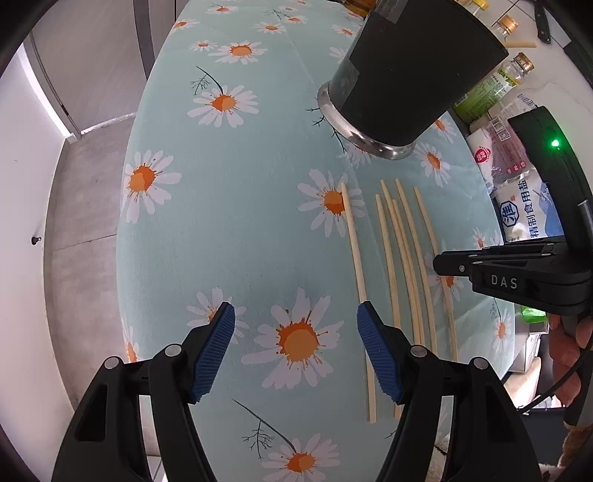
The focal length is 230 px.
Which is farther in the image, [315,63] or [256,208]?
[315,63]

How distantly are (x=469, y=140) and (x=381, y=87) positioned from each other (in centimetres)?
24.7

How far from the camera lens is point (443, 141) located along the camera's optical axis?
243 mm

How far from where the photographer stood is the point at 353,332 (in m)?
0.153

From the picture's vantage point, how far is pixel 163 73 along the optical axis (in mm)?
160

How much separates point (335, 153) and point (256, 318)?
0.477 ft

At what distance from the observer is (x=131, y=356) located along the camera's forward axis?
0.374 feet

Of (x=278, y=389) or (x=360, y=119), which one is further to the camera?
(x=360, y=119)

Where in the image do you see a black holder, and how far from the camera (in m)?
[415,78], 0.114 m

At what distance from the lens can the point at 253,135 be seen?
167 millimetres

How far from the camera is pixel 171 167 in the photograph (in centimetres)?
14.4

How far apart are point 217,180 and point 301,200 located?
63 mm

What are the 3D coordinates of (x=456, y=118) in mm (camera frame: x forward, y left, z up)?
(284, -279, 228)

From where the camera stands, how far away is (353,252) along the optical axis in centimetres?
16.6

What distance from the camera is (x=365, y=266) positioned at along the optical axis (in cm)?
16.6

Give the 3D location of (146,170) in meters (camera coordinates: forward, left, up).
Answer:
(0.139, 0.114, 0.058)

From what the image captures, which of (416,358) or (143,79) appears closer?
(416,358)

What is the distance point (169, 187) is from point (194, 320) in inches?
3.67
